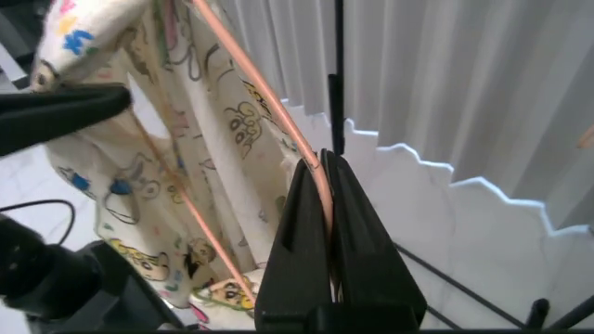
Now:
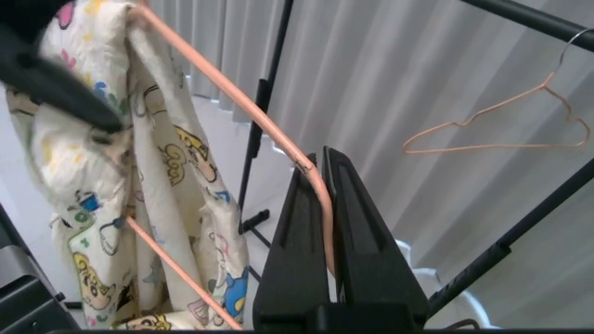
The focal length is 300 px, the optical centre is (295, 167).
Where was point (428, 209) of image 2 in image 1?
[562, 156]
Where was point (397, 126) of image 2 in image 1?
[496, 70]
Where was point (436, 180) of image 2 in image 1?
[567, 120]
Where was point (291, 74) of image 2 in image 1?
[354, 50]
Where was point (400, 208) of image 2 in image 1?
[522, 162]
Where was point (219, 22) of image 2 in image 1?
[267, 23]
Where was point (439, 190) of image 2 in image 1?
[574, 131]
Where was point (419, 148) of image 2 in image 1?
[534, 88]
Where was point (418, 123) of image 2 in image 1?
[524, 59]
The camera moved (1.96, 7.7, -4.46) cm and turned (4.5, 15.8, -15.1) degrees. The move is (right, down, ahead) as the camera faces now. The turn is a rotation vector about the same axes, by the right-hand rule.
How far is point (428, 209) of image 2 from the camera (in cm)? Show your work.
Same point in image 1: (562, 156)
Lens distortion: small
Without the rotation = (562, 156) rotated by (-4.5, -15.8, 15.1) degrees = (435, 228)
Shift in y = 228 - 209 = 19 px
Pixels from centre = 228 - 167 = 61 px
Depth = (focal length * move down - pixels from centre * move ahead) / shift = (300 * 7.7 - 61 * (-4.46)) / 19 = (2310 - (-272.06)) / 19 = 2582.06 / 19 = 135.9 cm
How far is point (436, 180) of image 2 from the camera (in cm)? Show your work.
Same point in image 1: (567, 120)
Lens distortion: small
Without the rotation = (567, 120) rotated by (-4.5, -15.8, 15.1) degrees = (444, 200)
Shift in y = 200 - 180 = 20 px
Pixels from centre = 200 - 167 = 33 px
Depth = (focal length * move down - pixels from centre * move ahead) / shift = (300 * 7.7 - 33 * (-4.46)) / 20 = (2310 - (-147.18)) / 20 = 2457.18 / 20 = 122.9 cm
